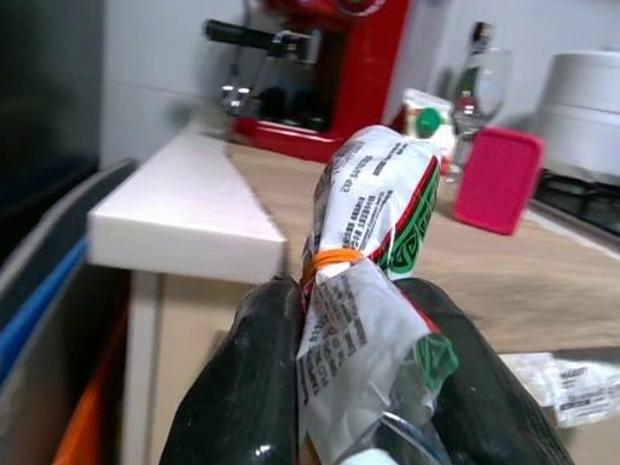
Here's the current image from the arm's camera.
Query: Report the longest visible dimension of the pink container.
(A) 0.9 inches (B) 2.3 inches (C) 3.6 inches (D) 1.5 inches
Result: (C)
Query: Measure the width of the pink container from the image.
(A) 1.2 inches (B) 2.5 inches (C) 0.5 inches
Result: (B)
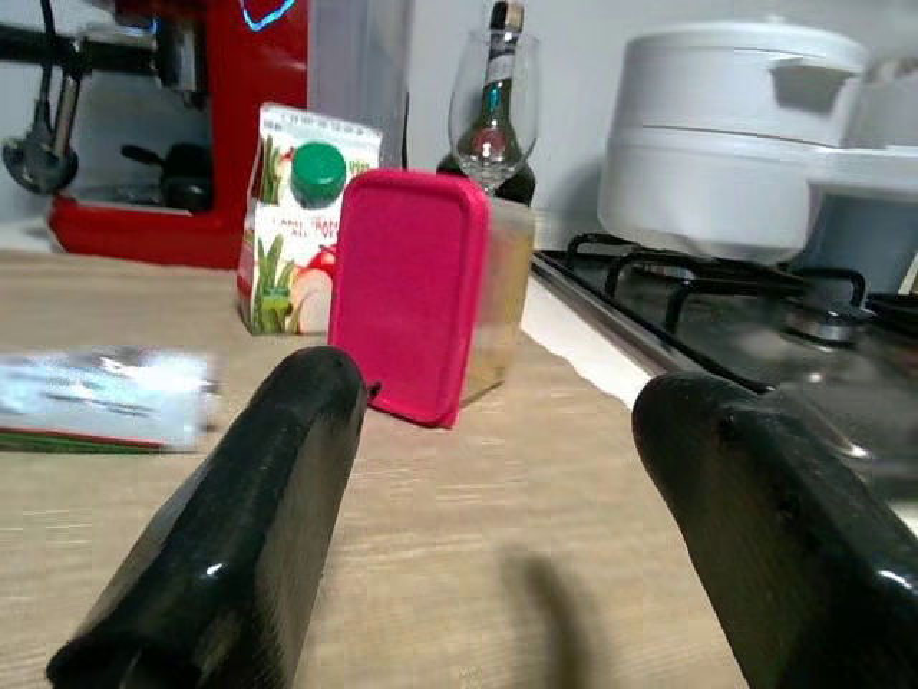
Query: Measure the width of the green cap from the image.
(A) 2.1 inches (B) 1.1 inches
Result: (B)
